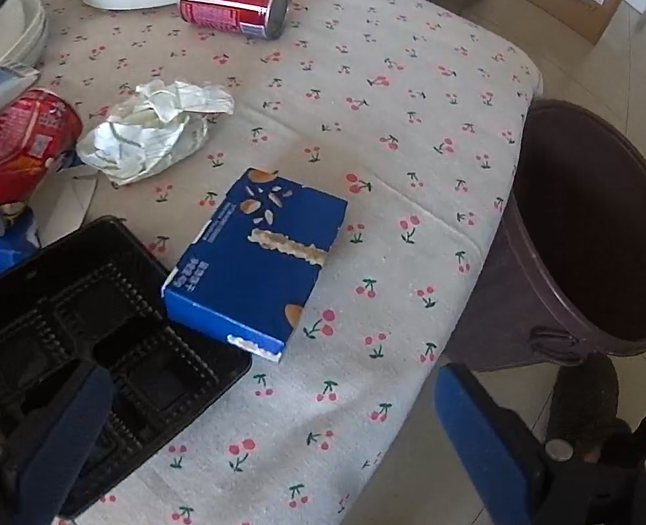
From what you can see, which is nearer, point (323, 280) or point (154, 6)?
point (323, 280)

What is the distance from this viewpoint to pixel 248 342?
0.16m

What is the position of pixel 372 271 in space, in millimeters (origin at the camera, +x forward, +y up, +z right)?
(217, -5, 27)

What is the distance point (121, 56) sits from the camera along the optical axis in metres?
0.28

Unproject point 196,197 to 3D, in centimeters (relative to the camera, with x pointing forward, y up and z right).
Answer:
(22.7, 3.9, -7.4)

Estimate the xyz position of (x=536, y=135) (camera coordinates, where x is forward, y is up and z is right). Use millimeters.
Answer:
(378, 133, 234)

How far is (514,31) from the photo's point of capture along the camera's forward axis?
853 mm

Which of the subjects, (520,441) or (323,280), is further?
(323,280)

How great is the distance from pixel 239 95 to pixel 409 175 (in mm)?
130

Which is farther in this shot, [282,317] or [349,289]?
[349,289]

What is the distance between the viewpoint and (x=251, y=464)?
177 millimetres

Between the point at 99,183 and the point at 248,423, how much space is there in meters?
0.17

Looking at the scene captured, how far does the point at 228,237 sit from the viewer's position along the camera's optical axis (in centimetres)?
17.8

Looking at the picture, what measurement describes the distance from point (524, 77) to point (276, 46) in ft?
0.74

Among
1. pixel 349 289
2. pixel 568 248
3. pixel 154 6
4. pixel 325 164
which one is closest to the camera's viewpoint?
pixel 349 289

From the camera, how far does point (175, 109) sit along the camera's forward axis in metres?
0.19

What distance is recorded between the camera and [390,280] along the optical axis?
0.21m

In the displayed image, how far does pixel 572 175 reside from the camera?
0.42 metres

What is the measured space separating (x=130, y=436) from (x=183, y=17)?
31.7 cm

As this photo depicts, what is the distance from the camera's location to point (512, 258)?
0.29 m

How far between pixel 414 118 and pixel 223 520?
274mm

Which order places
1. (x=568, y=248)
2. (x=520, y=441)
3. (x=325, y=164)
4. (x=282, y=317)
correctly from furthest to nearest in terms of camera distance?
(x=568, y=248) > (x=325, y=164) > (x=282, y=317) > (x=520, y=441)

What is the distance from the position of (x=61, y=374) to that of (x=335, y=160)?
0.19m
